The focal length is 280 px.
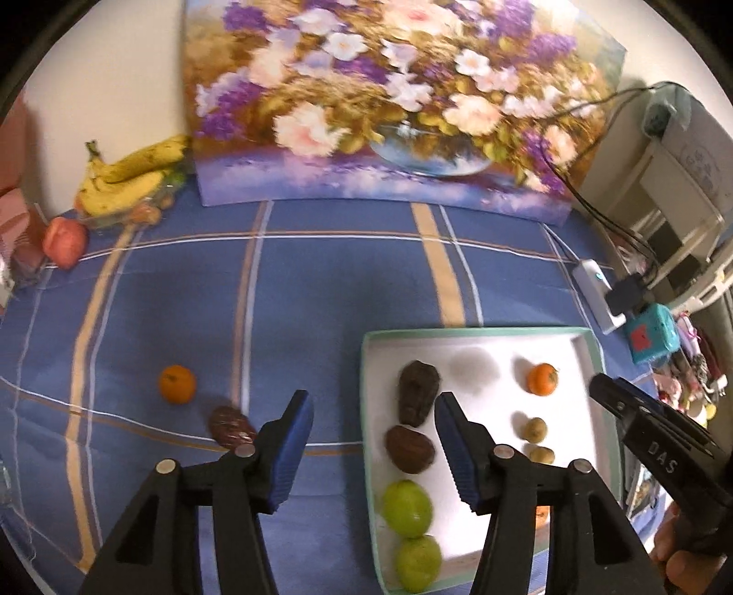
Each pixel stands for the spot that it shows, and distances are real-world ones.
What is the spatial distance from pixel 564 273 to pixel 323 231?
0.359 meters

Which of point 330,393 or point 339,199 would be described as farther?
point 339,199

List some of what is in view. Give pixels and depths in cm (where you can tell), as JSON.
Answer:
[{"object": "flower painting", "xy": [389, 105], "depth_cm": 25.4}, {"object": "red apple", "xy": [65, 240]}, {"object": "dark brown fruit", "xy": [231, 426], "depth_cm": 18.9}]

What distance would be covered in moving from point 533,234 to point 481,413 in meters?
0.309

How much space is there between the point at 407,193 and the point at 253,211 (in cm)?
20.7

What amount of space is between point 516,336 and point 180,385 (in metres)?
0.332

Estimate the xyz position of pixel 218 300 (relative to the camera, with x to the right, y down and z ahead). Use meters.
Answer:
(-0.156, -0.021, 0.258)

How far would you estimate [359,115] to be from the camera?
261 millimetres

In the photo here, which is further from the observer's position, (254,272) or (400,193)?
(400,193)

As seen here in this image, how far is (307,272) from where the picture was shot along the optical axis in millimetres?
286

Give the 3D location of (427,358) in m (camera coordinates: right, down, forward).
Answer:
(0.054, 0.035, 0.262)

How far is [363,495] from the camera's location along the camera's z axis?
0.661 feet

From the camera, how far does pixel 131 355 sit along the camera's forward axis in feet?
0.705

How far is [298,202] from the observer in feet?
1.108

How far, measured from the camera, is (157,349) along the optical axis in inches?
8.85

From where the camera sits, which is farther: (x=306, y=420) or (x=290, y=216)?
(x=290, y=216)

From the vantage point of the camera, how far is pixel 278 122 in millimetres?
253

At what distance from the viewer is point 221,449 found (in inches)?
7.87
